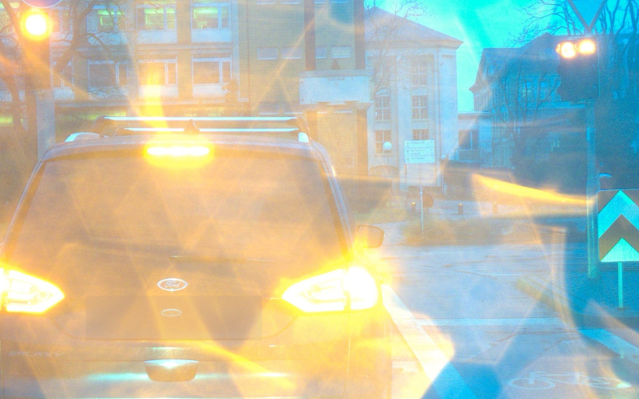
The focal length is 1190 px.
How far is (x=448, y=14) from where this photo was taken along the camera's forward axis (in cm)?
1578

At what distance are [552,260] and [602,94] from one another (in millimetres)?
1810

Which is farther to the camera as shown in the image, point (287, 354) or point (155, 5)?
point (155, 5)

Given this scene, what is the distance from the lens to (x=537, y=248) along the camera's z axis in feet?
41.3

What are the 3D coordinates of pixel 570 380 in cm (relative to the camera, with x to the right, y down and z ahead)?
(262, 187, 1238)

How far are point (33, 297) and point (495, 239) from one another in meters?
8.54

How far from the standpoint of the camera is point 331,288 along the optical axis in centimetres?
486

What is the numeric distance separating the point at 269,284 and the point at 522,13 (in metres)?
11.5

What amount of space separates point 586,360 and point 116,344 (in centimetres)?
852

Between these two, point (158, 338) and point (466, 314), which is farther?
point (466, 314)

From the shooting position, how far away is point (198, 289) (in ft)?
15.5

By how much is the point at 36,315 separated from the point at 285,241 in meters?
1.04

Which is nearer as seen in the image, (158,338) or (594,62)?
(158,338)

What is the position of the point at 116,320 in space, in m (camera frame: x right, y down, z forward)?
(-0.81, 0.48, 4.72)

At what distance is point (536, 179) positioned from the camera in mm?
12597

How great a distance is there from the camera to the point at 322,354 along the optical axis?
4779 millimetres

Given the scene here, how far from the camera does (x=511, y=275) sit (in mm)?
12608

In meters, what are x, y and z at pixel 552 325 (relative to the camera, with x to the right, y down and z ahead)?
(2.46, 1.32, 12.53)

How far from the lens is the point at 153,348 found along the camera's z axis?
4.67 m

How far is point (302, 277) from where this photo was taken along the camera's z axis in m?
4.74

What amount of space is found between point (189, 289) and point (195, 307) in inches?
3.2
